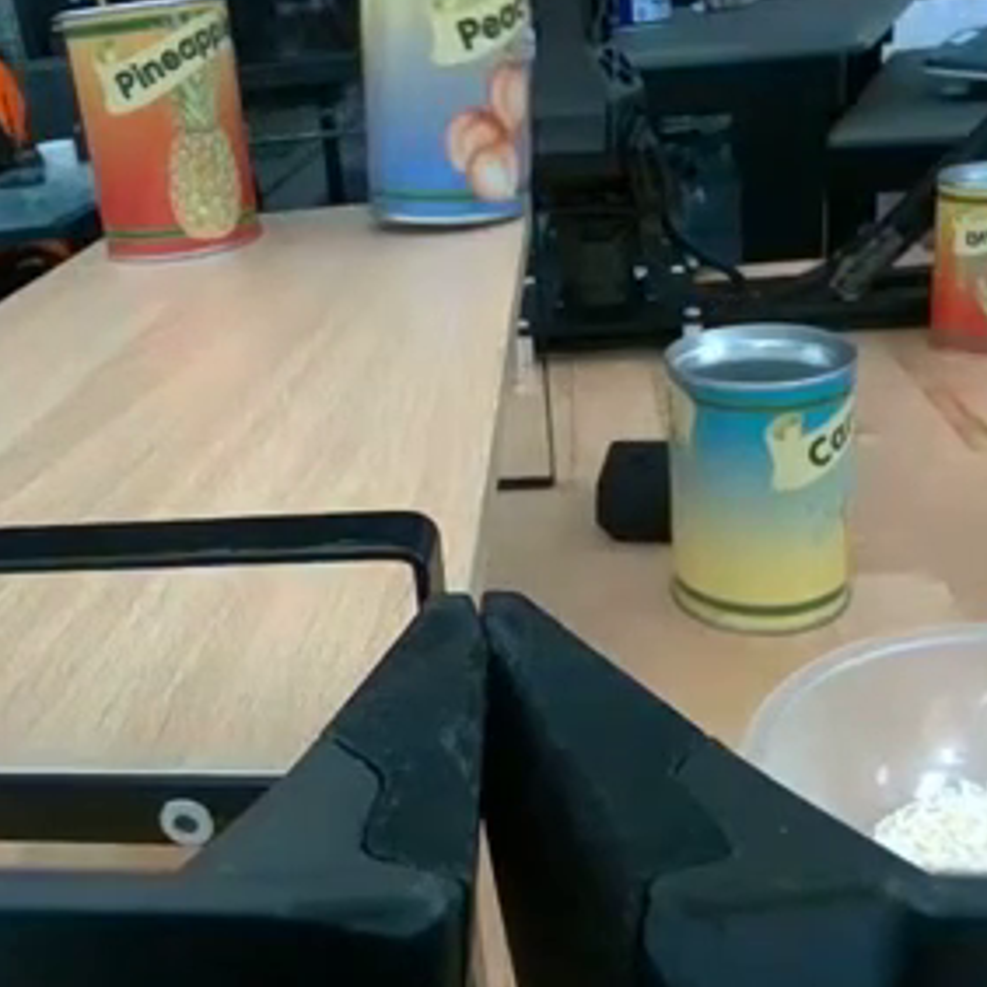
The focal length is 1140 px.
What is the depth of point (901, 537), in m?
0.48
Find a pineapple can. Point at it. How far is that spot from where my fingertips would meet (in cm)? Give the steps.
Where the fingertips would meet: at (468, 636), depth ≈ 11.0 cm
Pineapple can: at (148, 47), depth ≈ 43.6 cm
Ahead = object depth - fingertip depth = 43.6 - 11.0 = 32.6 cm
Right of the fingertips ≈ -9.3 cm
Down from the fingertips ≈ -16.9 cm
Straight-line distance = √(ahead² + right² + down²) = √(32.6² + (-9.3)² + (-16.9)²) = 37.9 cm
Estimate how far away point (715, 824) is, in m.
0.06
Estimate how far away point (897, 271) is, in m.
0.73
